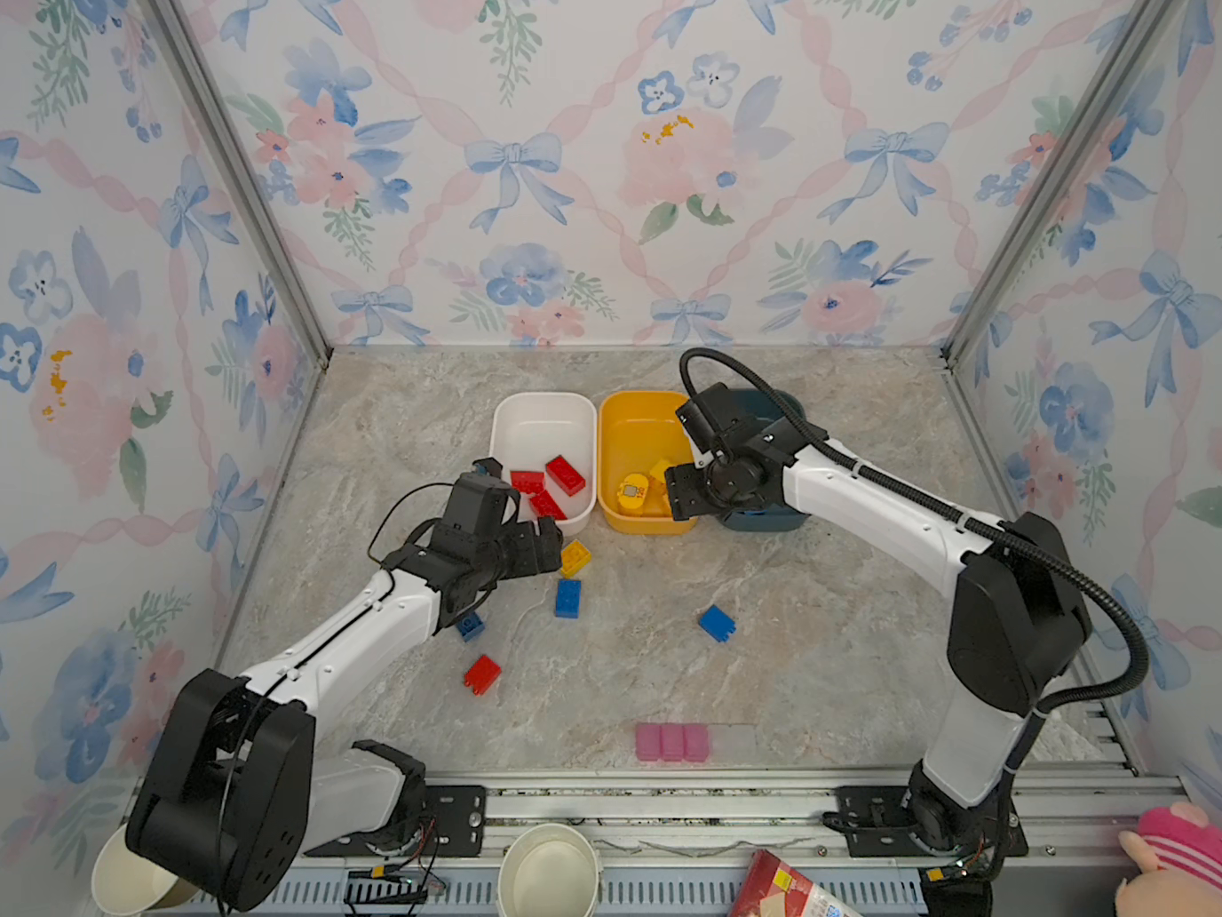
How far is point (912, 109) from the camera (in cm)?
92.7
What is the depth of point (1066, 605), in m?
0.498
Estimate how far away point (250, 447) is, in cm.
106.3
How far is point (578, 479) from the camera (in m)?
1.027
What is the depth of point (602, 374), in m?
1.200
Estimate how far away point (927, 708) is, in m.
0.836
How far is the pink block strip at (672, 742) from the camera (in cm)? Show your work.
Opposite edges: (635, 742), (709, 742)
Physical size ≈ 9.1 cm
Size in the image = 709 - 635 = 74 px
Focal length ≈ 660 px
Distance from the camera = focal length * physical size / size in the image = 660 * 9.1 / 74 = 81.2 cm
